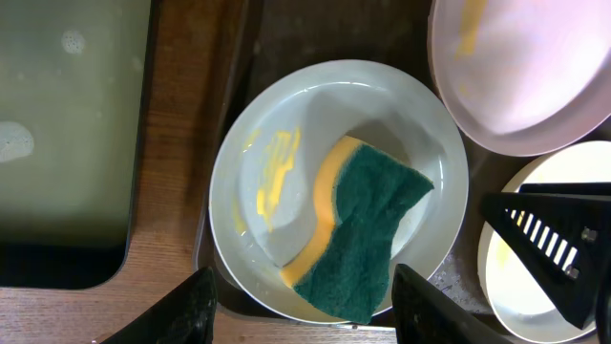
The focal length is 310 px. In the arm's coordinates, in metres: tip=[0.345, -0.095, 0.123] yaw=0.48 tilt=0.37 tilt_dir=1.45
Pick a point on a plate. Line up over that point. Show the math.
Plate: at (357, 98)
Going straight down, the gripper lands at: (266, 192)
Offset right in the image ≈ 0.066 m
Offset up in the image ≈ 0.066 m
Image right, in the arm's axes = (cos(yaw), sin(yaw)) = (cos(0.48), sin(0.48)) = (0.887, 0.462)
Image up, in the arm's axes = (-sin(yaw), cos(yaw)) = (-0.462, 0.887)
Move = offset right * image right + offset up * image up = 0.066 * (0.887, 0.462) + 0.066 * (-0.462, 0.887) = (0.028, 0.089) m
Goal = tip + move = (0.345, -0.095) + (0.028, 0.089) = (0.373, -0.006) m
Distance to move = sqrt(0.028^2 + 0.089^2) = 0.093 m
Already lined up (within 0.02 m)? 0.093 >= 0.02, so no
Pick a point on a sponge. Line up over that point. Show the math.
Sponge: at (368, 189)
Going straight down, the gripper lands at: (266, 192)
Offset right in the image ≈ 0.063 m
Offset up in the image ≈ 0.007 m
Image right, in the arm's axes = (cos(yaw), sin(yaw)) = (cos(0.48), sin(0.48)) = (0.887, 0.462)
Image up, in the arm's axes = (-sin(yaw), cos(yaw)) = (-0.462, 0.887)
Move = offset right * image right + offset up * image up = 0.063 * (0.887, 0.462) + 0.007 * (-0.462, 0.887) = (0.053, 0.035) m
Goal = tip + move = (0.345, -0.095) + (0.053, 0.035) = (0.398, -0.060) m
Distance to move = sqrt(0.053^2 + 0.035^2) = 0.064 m
Already lined up (within 0.02 m)? 0.064 >= 0.02, so no
